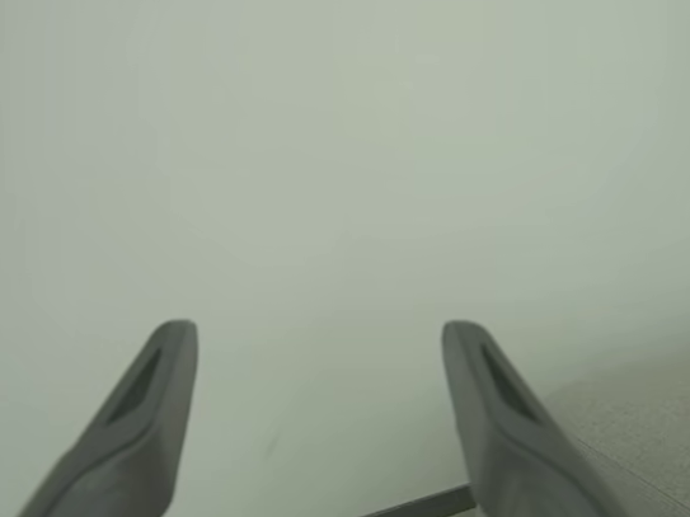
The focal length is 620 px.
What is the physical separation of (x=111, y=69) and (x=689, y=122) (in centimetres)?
83.1

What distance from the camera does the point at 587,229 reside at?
934mm

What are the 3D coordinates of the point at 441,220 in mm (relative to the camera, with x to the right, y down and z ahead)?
(126, -49, 817)

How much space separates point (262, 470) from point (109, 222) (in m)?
0.385

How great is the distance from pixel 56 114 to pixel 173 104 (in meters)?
0.112

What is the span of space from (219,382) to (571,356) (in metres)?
0.581

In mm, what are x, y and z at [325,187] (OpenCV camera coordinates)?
(-22, -83, 735)

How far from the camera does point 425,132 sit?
0.768 metres

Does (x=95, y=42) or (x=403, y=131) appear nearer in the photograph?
(x=95, y=42)

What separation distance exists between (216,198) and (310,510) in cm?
47.0

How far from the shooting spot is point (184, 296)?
0.697m

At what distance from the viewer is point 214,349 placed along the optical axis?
72.9 cm

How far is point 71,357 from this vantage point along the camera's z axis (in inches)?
26.00

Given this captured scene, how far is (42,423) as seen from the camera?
0.663 m

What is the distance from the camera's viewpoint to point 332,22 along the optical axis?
68.1cm

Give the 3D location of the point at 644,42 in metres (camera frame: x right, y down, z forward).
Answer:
(0.415, -0.299, 0.871)

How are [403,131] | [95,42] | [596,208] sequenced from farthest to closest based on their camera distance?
[596,208]
[403,131]
[95,42]

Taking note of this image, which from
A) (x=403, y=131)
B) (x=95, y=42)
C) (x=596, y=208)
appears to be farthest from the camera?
(x=596, y=208)

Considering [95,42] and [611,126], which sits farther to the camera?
[611,126]

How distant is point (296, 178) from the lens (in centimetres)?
71.6

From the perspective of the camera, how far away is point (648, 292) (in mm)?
1035

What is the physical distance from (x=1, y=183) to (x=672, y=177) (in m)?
0.928

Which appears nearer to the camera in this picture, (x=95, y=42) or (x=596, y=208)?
(x=95, y=42)
